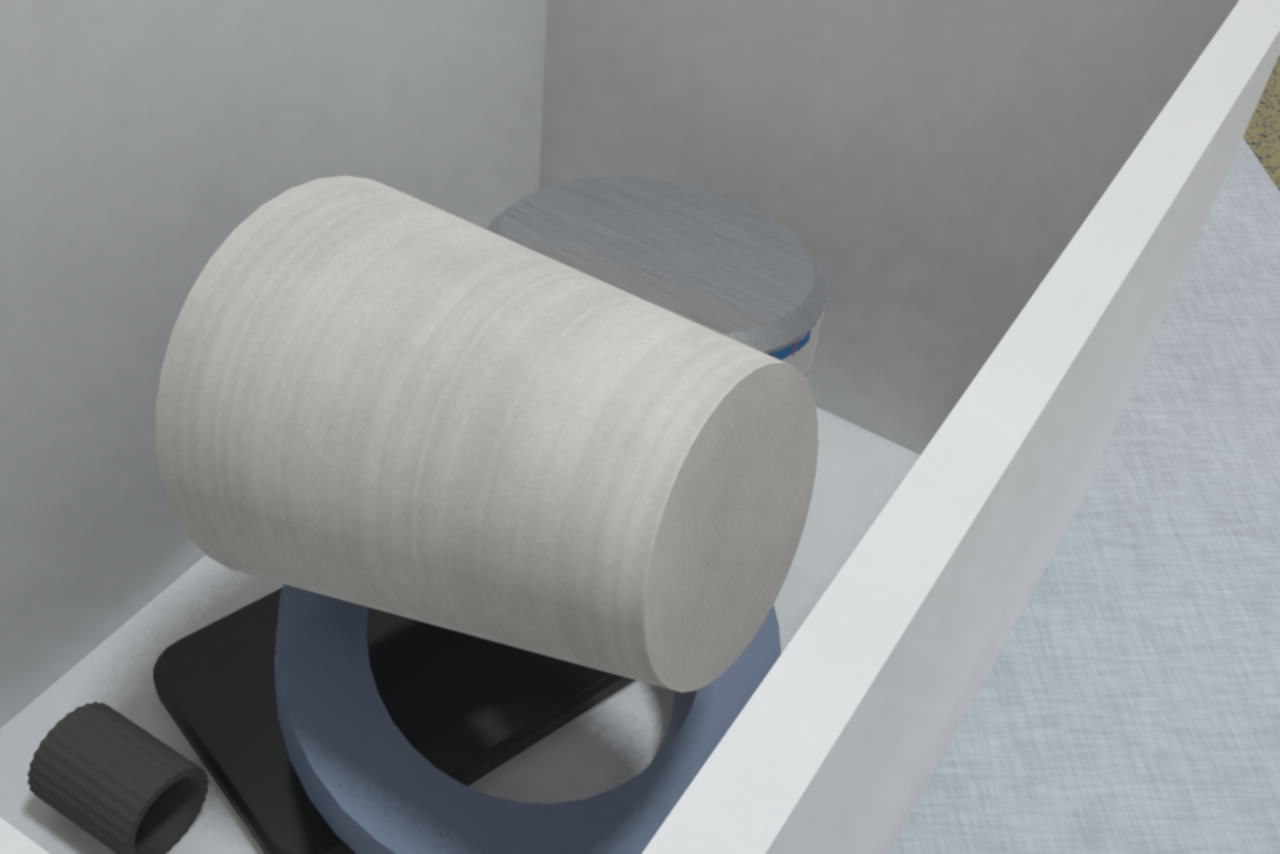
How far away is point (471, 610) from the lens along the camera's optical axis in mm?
239

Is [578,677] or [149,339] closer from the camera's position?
[149,339]

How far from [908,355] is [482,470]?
8.22 inches

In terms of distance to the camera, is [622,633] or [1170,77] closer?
[622,633]

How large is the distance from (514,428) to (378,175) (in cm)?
16.4

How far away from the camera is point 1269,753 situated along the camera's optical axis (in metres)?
0.360

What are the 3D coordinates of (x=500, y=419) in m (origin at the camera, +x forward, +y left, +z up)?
(0.226, 0.023, 0.001)

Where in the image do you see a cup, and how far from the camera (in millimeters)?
(481, 438), 226 millimeters

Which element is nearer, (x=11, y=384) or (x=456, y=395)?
(x=456, y=395)

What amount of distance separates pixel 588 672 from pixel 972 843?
0.101 m

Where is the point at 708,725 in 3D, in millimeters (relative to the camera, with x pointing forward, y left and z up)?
(311, -15, -66)

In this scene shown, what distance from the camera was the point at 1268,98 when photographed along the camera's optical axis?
2178mm

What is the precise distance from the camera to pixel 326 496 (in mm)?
240

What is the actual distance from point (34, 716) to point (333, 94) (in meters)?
0.165

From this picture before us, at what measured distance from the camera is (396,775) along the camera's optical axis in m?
0.290

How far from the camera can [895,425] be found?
1.388 ft

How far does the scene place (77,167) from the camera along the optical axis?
0.909 feet

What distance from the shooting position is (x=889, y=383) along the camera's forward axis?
415 millimetres
